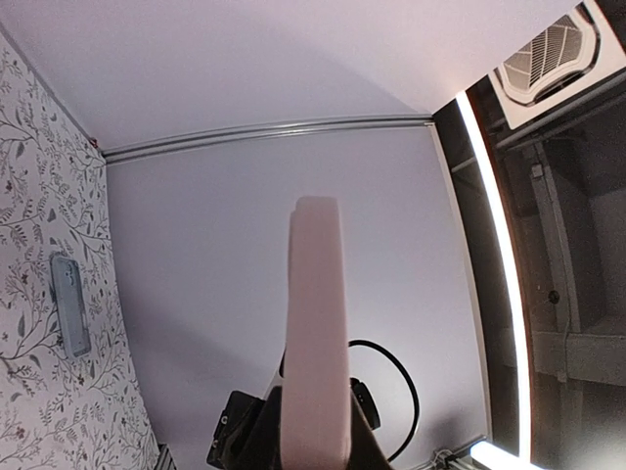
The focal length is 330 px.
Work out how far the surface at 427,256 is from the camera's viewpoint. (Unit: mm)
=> 904
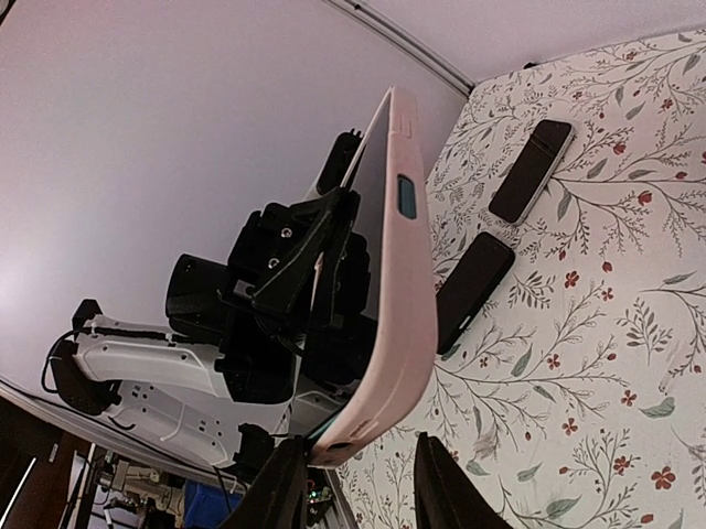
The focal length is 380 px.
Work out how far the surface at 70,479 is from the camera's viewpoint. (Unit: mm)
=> 3089
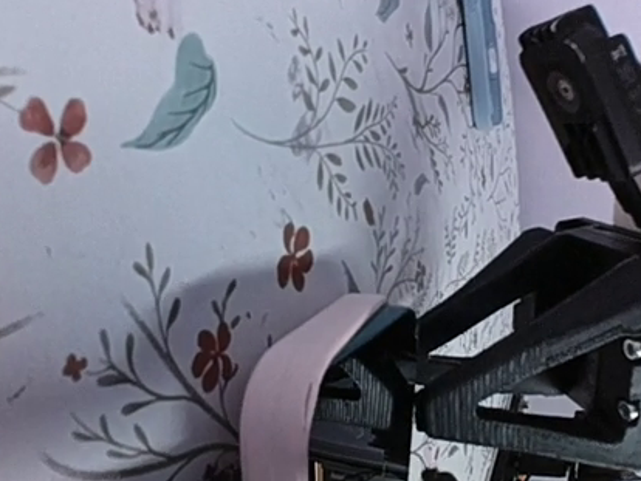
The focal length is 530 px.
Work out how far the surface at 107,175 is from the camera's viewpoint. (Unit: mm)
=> 73
